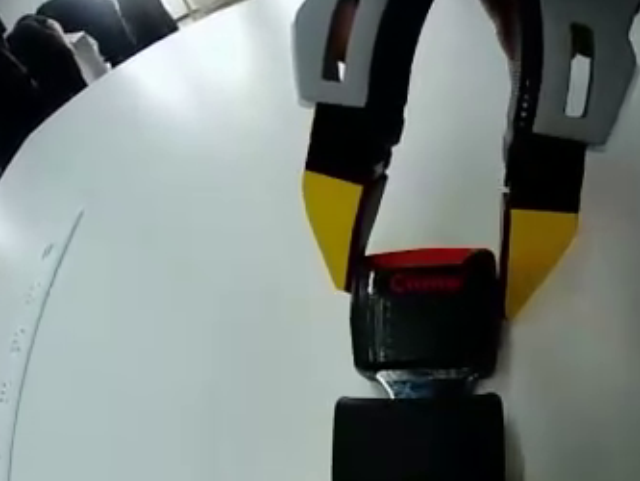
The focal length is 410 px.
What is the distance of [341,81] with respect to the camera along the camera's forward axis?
12.0 cm

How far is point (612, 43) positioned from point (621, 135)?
4.87 inches

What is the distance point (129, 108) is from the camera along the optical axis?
16.53 inches

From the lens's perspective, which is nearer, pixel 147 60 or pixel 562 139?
pixel 562 139

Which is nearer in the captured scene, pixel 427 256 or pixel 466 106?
pixel 427 256

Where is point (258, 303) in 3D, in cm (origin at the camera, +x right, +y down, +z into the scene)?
(-2.8, 2.7, 18.3)

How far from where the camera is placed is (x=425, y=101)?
23.1cm

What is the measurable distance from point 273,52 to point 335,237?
278 millimetres

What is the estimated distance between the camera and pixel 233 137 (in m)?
0.277

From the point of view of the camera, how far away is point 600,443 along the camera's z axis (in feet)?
0.325

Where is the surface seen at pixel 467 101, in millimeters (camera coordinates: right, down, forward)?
(80, -86, 221)

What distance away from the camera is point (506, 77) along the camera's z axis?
0.742 feet

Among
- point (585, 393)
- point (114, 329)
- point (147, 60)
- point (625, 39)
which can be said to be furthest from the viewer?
point (147, 60)

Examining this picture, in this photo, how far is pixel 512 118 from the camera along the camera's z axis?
0.109 meters

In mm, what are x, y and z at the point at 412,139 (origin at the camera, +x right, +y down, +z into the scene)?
(47, -56, 213)

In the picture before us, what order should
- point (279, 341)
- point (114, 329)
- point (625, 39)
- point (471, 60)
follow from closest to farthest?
1. point (625, 39)
2. point (279, 341)
3. point (114, 329)
4. point (471, 60)

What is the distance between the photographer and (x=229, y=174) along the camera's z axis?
0.251 metres

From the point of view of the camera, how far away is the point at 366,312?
136 mm

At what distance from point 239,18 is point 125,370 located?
0.459 meters

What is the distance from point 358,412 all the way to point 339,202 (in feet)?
0.219

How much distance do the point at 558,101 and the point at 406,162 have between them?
0.356ft

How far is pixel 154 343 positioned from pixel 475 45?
28.0 cm

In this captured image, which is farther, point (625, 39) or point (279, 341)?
point (279, 341)
